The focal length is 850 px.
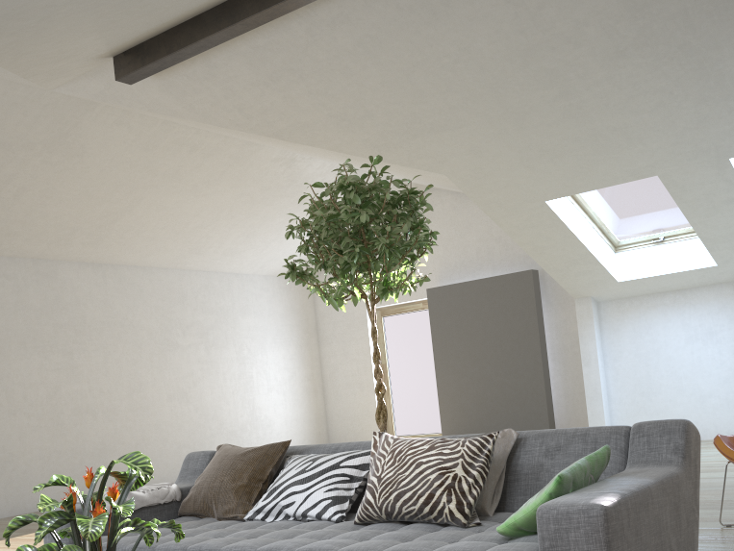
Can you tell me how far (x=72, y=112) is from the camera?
25.5 ft

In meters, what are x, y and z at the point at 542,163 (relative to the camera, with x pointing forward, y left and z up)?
(7.47, -1.51, 0.95)

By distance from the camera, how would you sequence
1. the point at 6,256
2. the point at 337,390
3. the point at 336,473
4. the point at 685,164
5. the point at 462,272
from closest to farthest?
the point at 336,473 → the point at 685,164 → the point at 6,256 → the point at 462,272 → the point at 337,390

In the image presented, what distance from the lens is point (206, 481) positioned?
3809 mm

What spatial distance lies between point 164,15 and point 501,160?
305 cm

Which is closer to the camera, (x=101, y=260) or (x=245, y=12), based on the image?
(x=245, y=12)

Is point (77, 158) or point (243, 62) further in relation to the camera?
point (77, 158)

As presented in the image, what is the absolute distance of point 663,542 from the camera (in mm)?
2459

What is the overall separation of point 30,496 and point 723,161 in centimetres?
758

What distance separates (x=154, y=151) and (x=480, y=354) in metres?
4.97

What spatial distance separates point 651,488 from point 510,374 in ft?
28.4

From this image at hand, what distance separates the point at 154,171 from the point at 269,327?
13.0 feet

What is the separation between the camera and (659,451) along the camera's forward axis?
9.27ft

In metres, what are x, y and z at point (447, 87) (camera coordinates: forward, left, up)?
(6.72, -0.62, 1.42)

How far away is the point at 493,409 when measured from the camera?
11.1 m

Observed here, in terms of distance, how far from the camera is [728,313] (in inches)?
353

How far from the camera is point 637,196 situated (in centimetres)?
846

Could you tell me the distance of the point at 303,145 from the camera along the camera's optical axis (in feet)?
25.6

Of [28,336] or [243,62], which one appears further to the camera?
[28,336]

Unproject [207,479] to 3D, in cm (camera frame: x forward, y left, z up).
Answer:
(381, 73, -92)

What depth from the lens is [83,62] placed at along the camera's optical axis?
21.6ft

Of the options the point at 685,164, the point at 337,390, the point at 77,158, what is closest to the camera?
the point at 685,164

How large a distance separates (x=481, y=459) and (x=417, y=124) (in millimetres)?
4659
